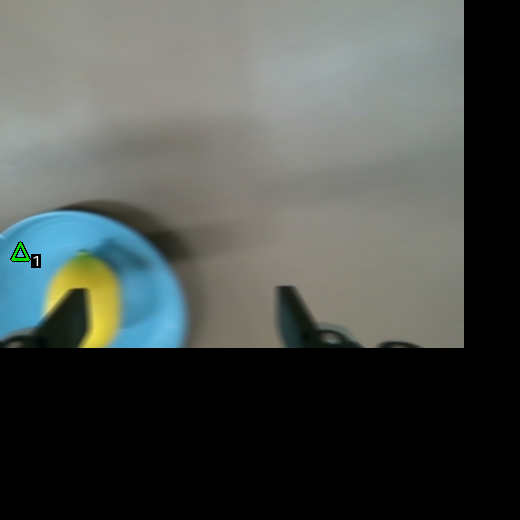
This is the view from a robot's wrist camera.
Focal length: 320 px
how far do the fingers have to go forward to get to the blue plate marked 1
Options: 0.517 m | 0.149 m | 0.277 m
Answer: 0.149 m
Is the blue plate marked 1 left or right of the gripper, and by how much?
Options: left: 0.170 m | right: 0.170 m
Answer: left: 0.170 m
